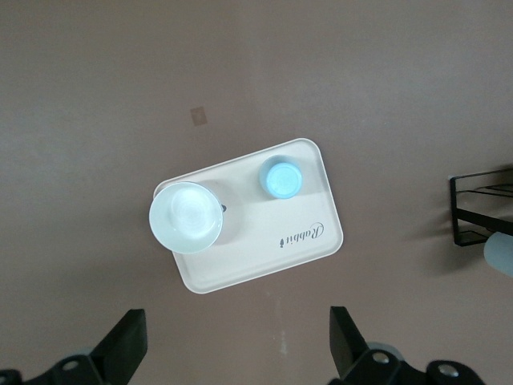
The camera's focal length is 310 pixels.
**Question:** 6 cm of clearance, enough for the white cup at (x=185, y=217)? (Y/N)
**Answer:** N.

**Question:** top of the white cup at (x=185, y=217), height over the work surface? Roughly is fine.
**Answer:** 5 cm.

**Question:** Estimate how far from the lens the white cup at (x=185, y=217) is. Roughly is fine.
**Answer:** 55 cm.

